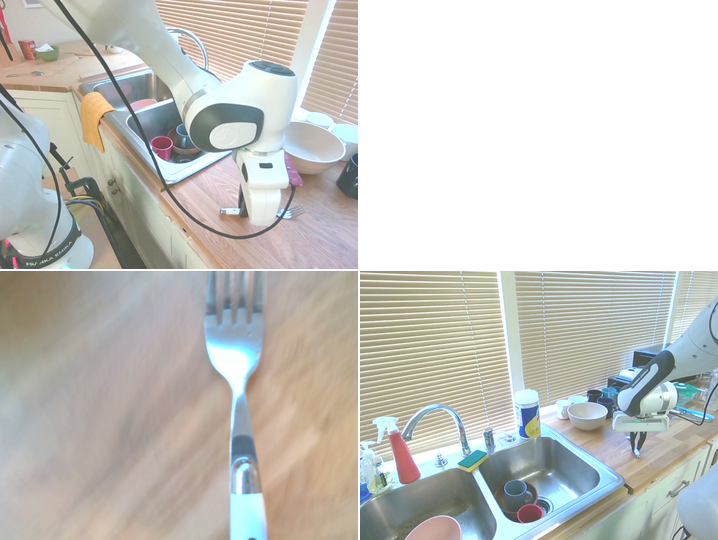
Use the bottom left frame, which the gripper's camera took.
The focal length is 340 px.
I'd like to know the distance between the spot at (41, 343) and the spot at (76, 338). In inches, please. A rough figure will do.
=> 1 inch
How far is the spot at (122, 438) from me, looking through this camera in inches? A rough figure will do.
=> 10 inches
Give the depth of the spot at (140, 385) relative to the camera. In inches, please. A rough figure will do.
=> 10 inches
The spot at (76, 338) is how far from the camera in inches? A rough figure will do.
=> 10 inches
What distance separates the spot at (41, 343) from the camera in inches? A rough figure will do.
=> 10 inches
